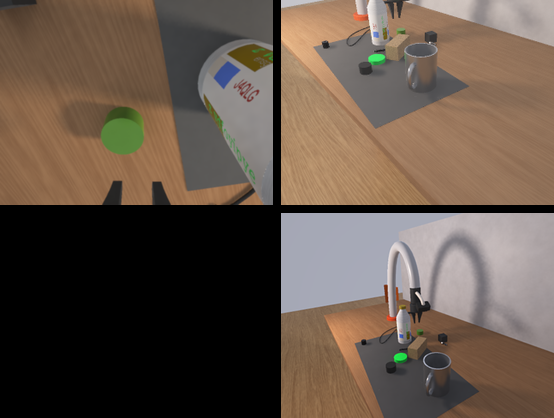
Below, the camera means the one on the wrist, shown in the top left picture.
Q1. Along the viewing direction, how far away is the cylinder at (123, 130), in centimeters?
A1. around 18cm

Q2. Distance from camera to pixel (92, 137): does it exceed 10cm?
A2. yes

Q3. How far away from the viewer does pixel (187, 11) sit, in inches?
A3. around 6in

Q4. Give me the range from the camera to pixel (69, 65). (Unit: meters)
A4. around 0.18m

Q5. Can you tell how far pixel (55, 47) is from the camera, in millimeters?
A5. around 170mm

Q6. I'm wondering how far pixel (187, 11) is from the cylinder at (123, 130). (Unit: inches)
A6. around 4in

